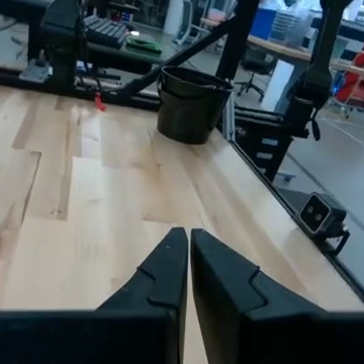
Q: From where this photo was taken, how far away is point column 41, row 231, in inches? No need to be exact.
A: 13
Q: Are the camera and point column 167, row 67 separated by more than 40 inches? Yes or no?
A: No.
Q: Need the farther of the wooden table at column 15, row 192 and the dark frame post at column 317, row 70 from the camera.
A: dark frame post
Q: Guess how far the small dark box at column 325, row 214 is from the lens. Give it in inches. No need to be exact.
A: 18
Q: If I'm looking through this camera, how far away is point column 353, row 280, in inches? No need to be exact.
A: 15
